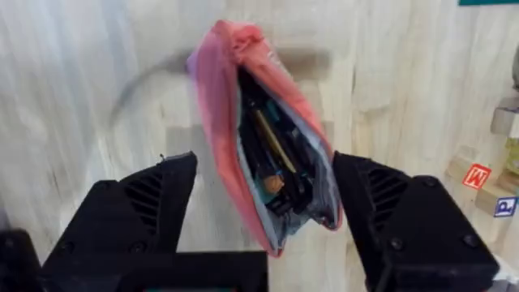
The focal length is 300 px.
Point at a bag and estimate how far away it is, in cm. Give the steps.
Pixel: (271, 148)
Edge pixels: (212, 27), (304, 222)
Size in pixels = √((304 - 212)² + (222 - 27)²) = 216 px
True size ≈ 22.0 cm
Depth = focal length × true size / size in pixels = 300 × 22.0 / 216 = 30.6 cm
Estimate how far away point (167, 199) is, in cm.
14.3
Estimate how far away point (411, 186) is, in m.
0.138
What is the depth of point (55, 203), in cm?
33.4
